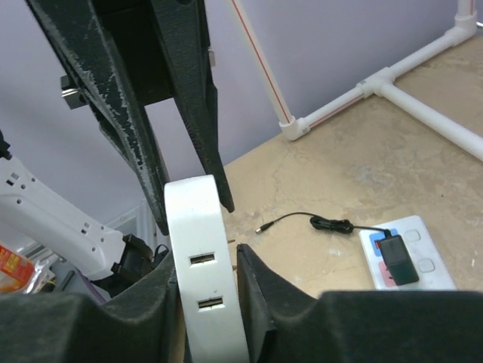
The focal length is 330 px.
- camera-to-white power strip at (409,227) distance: 41 centimetres
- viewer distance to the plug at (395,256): 35 centimetres
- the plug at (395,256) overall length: 6 centimetres
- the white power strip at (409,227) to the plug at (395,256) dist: 9 centimetres
